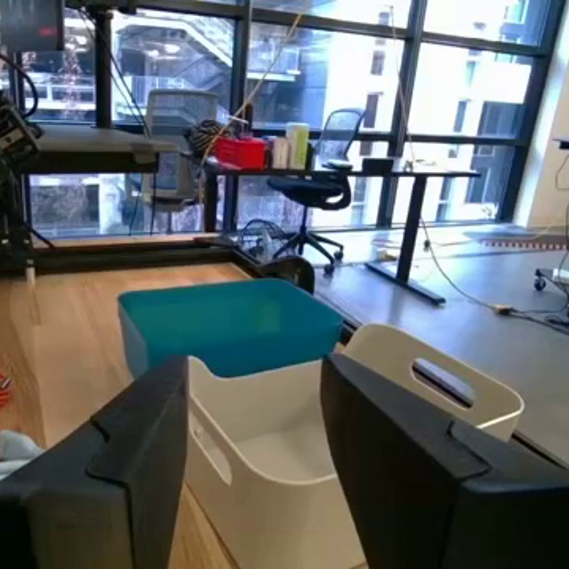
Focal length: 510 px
**How far forward must the end effector still travel before its fingertips come level with the white bin at 261,479 in cm? Number only.**
9.3

**how much further forward from the jaw tips to the teal bin at 226,337
Use cm. Number only.**
26.4

